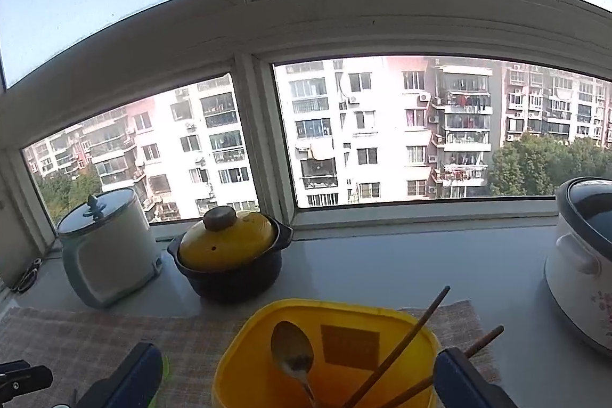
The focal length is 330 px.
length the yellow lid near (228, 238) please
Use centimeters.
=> 14.4 centimeters
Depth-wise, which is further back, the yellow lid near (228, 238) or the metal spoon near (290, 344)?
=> the yellow lid
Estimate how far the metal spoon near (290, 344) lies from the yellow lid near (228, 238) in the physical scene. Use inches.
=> 8.8 inches
